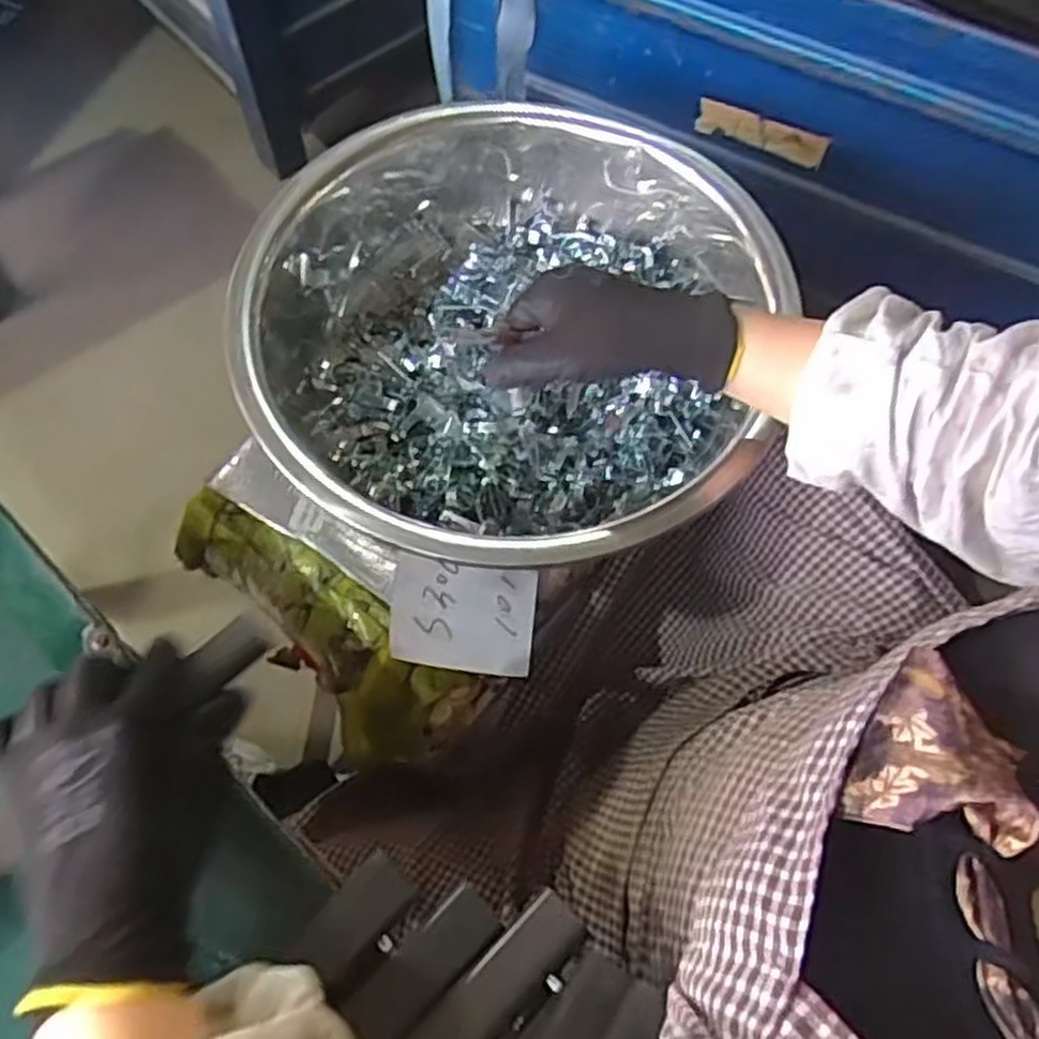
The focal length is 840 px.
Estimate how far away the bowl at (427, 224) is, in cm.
62.2
